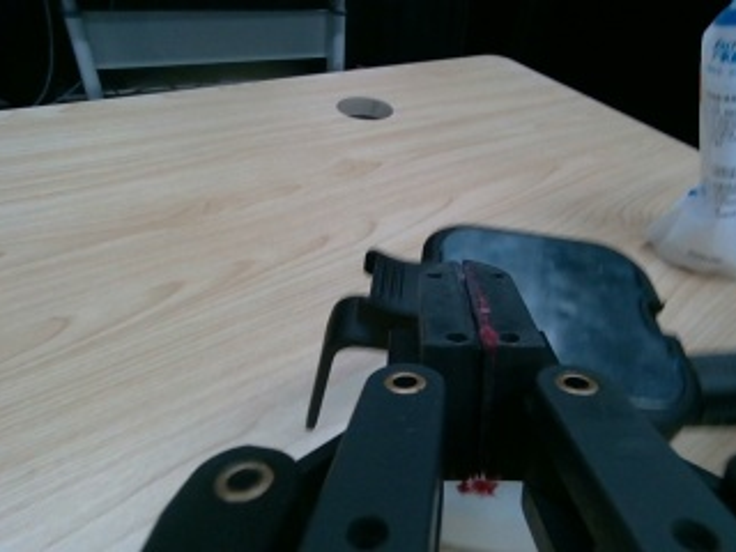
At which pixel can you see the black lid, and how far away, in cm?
(566,300), 13.6 cm

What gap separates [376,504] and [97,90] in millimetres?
1625

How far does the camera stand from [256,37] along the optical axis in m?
1.512

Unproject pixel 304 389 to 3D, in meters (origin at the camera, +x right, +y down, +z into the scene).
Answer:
(-0.026, 0.049, 0.215)

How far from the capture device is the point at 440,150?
0.392 meters

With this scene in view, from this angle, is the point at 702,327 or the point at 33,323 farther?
the point at 702,327

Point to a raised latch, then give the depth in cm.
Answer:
(343,334), 13.7 cm

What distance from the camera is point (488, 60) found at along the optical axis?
57.9 centimetres

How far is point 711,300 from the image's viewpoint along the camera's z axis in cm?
28.0

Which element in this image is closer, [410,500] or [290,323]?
[410,500]

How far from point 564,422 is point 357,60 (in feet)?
5.948

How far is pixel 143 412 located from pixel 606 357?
0.173 meters

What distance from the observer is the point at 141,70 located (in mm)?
1477

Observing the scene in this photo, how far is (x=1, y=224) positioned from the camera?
0.282 m

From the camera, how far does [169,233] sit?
28.7cm

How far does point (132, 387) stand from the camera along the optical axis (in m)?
0.211

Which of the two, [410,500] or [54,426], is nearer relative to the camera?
[410,500]

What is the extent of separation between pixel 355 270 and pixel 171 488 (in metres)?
0.138

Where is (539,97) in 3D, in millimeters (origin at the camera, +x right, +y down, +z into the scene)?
(179, -186, 504)
